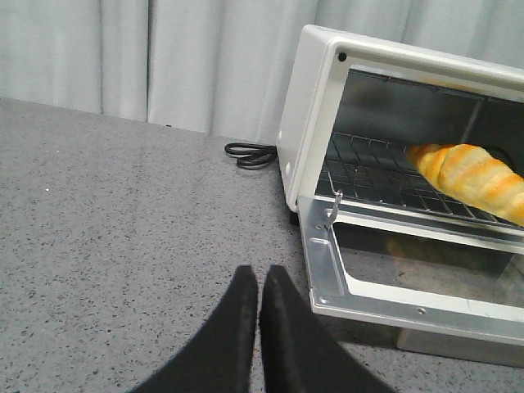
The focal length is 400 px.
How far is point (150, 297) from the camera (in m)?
0.308
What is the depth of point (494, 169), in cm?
39.5
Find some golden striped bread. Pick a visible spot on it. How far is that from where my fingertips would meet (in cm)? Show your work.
Where the fingertips would meet: at (261, 294), depth ≈ 11.6 cm
Golden striped bread: at (463, 171), depth ≈ 40.0 cm
Forward = object depth − fingertip depth = 40.0 − 11.6 = 28.4 cm
Right of the fingertips ≈ 19.8 cm
Down from the fingertips ≈ -4.2 cm
Straight-line distance = √(forward² + right² + down²) = √(28.4² + 19.8² + (-4.2)²) = 34.9 cm
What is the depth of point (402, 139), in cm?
63.0
